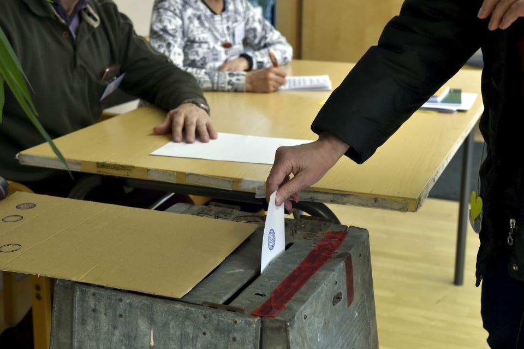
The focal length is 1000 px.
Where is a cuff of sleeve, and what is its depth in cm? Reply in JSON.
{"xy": [347, 130], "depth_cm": 173.9}
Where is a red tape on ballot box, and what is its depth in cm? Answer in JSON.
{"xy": [301, 274], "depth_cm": 171.6}
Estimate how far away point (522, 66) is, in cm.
164.9
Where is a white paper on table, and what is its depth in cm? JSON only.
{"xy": [231, 148], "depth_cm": 218.1}
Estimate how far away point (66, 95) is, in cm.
252.7
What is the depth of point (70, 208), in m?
1.923
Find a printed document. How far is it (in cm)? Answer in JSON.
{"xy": [308, 83], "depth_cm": 284.7}
